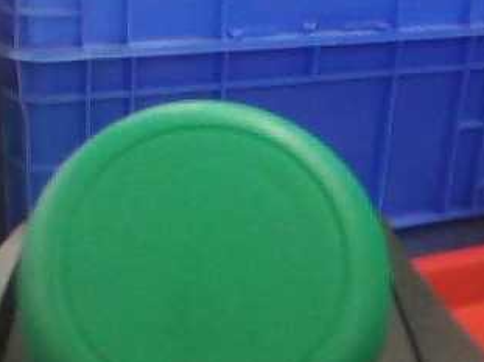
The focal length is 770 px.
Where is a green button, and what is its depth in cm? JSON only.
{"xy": [204, 281], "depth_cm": 7.3}
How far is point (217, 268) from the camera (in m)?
0.074
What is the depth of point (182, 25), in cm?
49.0
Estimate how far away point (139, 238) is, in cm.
7.5
